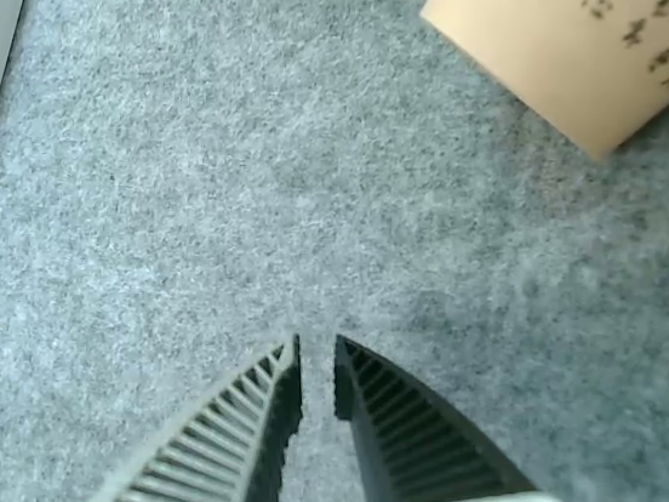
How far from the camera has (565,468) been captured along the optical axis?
5.03 inches

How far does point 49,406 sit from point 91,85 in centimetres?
12.6

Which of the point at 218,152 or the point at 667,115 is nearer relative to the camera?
the point at 667,115

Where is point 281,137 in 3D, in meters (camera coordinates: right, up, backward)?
(-0.017, 0.037, -0.180)

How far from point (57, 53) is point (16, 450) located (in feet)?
0.53

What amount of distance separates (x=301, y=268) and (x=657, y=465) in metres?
0.10

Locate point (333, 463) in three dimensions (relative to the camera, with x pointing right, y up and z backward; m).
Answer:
(0.000, -0.060, -0.153)

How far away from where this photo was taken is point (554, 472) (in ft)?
0.42

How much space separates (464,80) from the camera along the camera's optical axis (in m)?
0.16

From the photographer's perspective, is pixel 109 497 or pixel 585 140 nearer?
pixel 109 497

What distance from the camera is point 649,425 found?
122 millimetres

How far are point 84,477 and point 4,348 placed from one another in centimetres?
6.6

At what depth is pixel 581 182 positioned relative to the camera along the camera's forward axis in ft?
0.45

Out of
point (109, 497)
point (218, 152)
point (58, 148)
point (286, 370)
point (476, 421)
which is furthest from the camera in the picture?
point (58, 148)

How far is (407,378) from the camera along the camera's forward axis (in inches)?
4.42

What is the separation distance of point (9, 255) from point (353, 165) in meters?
0.15

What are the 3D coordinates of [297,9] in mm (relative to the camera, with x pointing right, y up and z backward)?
(-12, 81, -186)

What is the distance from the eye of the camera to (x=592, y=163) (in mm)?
138

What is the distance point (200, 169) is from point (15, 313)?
0.329 feet

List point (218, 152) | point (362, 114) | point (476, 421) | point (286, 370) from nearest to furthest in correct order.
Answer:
point (286, 370) < point (476, 421) < point (362, 114) < point (218, 152)

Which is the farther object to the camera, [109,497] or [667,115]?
[667,115]

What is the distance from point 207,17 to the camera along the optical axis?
0.20 metres

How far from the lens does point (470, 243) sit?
0.484 feet
